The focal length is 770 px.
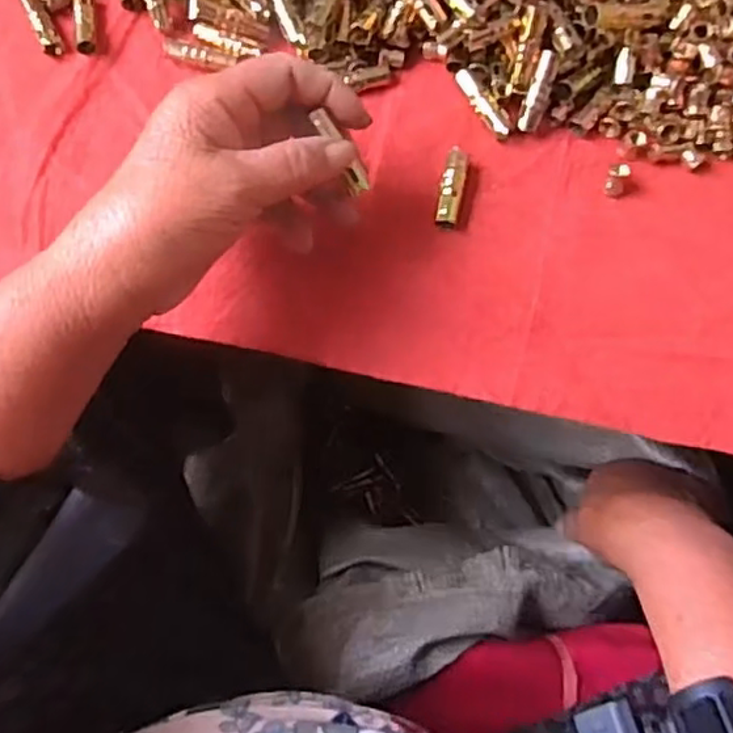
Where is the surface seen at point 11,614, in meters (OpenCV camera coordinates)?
(-0.134, 0.090, 0.304)

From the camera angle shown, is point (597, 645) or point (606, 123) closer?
point (606, 123)

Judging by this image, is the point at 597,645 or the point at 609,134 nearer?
the point at 609,134

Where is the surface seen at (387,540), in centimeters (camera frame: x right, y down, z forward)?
(1.4, 11.6, 56.1)

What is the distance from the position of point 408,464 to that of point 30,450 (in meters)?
0.515

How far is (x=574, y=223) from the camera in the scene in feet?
1.190

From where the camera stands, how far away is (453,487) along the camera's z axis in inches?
27.04

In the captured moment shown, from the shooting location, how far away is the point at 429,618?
1.620 feet

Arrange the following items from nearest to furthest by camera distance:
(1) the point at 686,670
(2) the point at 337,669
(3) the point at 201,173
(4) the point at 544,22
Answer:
(3) the point at 201,173, (4) the point at 544,22, (1) the point at 686,670, (2) the point at 337,669

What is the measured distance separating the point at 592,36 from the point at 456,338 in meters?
0.162

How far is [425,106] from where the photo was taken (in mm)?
379

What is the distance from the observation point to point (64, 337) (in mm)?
274

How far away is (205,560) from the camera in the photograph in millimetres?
486

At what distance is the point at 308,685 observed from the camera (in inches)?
19.29

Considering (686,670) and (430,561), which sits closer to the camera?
(686,670)

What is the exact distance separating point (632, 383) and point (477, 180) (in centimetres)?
11.8

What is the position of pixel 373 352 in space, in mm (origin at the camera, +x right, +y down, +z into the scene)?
(3, -9, 358)

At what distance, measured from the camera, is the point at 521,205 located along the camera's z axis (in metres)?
0.365

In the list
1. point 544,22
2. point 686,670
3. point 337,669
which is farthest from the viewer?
point 337,669

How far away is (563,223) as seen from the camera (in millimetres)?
363

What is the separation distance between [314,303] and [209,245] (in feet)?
0.282

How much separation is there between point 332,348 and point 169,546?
186 millimetres

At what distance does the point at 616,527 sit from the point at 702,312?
14.7cm
